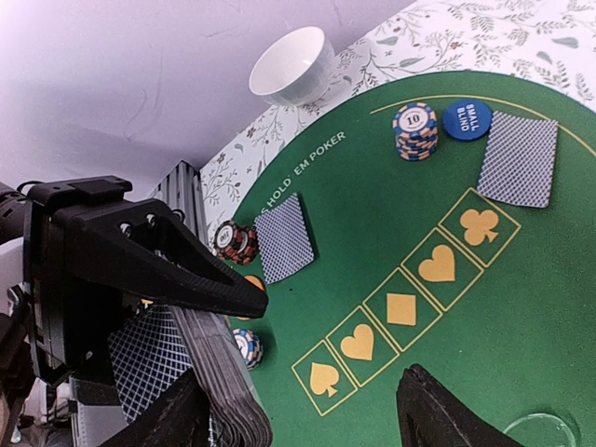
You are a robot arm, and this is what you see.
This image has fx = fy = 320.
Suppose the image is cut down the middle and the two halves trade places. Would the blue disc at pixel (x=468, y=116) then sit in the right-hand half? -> no
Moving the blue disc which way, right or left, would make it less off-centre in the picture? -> left
